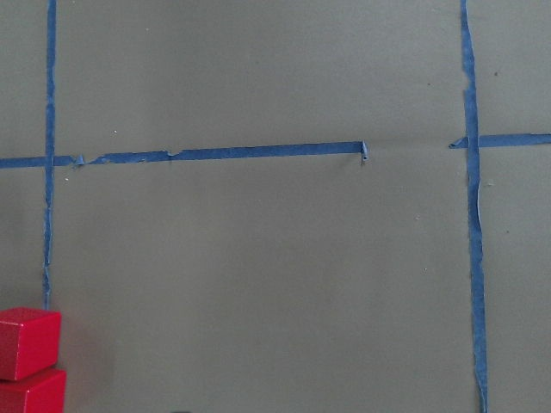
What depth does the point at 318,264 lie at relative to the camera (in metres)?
0.350

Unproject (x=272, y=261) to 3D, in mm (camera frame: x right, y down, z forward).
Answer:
(-4, 50, 356)

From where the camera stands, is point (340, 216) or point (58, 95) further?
point (58, 95)

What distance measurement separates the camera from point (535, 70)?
33.3 cm

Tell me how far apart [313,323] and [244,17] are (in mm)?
289

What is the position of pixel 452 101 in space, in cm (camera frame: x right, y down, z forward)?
(15.1, -9.0, 34.2)

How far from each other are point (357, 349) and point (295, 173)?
0.531ft

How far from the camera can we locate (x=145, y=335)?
369 millimetres

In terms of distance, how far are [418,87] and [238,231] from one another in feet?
0.666

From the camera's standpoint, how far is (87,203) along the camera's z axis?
0.386 m

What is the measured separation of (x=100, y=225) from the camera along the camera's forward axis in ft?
1.255

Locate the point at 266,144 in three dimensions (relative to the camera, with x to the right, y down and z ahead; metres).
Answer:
(-0.009, -0.055, 0.364)

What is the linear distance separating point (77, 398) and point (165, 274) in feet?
0.479

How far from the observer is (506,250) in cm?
32.8

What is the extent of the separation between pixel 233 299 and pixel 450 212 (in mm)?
203

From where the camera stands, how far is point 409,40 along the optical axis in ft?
1.150

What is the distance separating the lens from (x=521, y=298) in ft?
1.062

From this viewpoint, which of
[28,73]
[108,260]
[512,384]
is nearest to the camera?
[512,384]

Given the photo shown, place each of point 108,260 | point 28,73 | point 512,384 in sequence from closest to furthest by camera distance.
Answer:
point 512,384 → point 108,260 → point 28,73

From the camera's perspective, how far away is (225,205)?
0.366 meters

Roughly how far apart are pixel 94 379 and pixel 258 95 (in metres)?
0.307

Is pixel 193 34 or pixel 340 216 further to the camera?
pixel 193 34

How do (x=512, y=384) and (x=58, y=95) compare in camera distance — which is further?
(x=58, y=95)
